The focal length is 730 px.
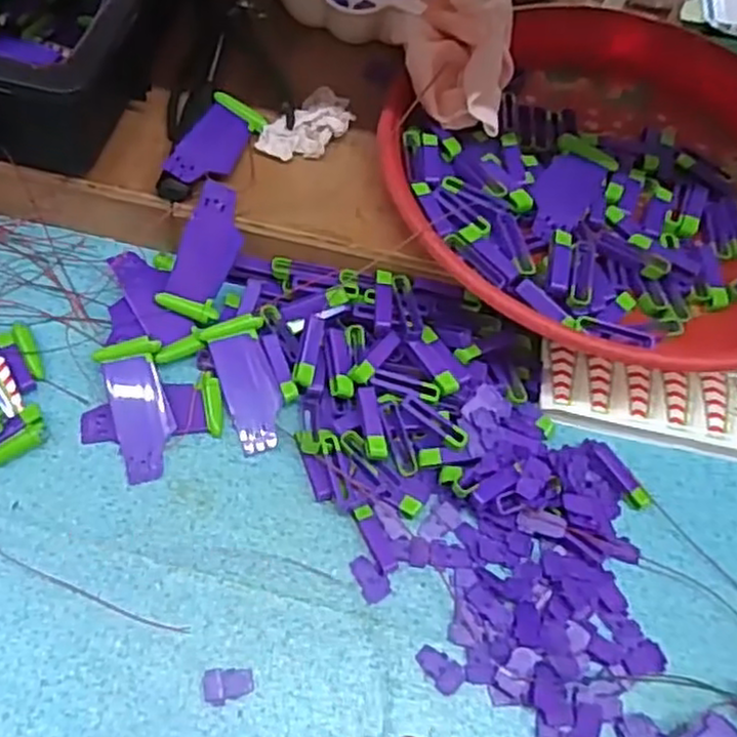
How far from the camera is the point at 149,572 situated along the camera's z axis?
1.369 feet

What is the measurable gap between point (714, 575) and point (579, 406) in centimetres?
12.4

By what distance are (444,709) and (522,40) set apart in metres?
0.50

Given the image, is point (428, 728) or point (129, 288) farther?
point (129, 288)

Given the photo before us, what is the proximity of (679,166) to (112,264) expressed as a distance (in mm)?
401

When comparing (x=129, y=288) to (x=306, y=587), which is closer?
(x=306, y=587)

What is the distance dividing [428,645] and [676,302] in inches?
10.05

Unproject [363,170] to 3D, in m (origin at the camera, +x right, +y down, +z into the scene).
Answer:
(-0.006, -0.140, 0.512)

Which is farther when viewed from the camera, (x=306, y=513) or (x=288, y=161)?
(x=288, y=161)

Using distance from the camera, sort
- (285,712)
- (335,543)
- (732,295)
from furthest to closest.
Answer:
(732,295) → (335,543) → (285,712)

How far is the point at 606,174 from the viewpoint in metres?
0.52

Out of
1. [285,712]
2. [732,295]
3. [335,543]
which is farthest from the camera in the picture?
[732,295]

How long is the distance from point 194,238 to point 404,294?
144mm

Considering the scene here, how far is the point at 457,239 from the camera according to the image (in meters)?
0.46

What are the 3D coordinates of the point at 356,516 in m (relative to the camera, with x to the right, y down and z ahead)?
(-0.010, 0.087, 0.445)

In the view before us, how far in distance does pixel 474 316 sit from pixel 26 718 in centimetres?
35.5

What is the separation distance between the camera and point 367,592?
43.4cm

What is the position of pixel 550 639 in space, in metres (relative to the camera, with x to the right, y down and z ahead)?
(0.099, 0.150, 0.434)

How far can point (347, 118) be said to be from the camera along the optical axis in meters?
0.51

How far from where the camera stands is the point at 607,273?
1.580 feet

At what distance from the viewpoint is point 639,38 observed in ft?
1.97

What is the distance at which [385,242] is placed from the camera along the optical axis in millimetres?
484

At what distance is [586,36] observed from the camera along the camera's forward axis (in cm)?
60.7
